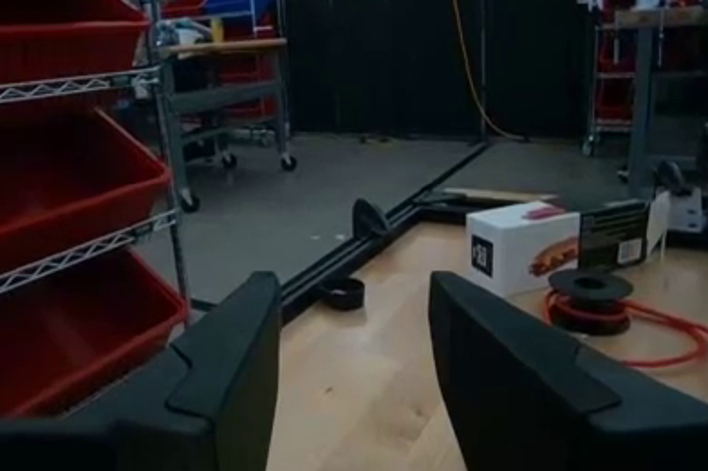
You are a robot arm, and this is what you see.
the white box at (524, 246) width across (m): 0.107
